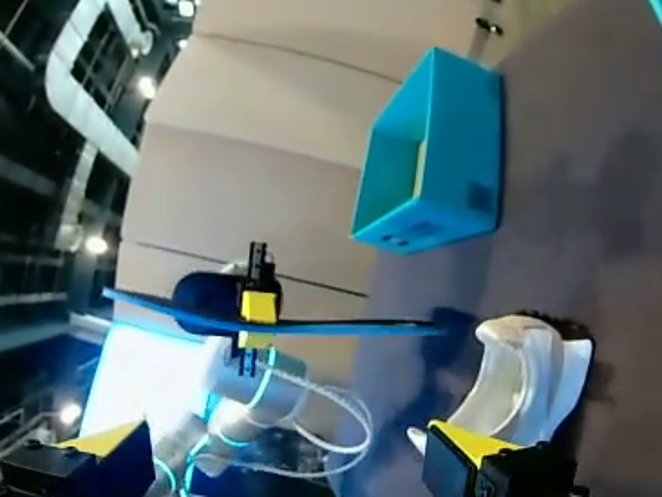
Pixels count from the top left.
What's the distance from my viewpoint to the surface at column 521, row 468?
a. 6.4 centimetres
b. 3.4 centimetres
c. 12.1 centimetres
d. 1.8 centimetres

a

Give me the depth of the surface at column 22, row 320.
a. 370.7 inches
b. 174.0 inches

b

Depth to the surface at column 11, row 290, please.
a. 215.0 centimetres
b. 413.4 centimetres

b

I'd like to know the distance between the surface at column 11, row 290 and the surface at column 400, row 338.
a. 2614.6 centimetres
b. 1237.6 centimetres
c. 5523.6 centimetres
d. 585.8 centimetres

d

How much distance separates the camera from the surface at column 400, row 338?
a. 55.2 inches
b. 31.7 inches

b

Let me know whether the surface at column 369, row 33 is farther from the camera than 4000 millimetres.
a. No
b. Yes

a

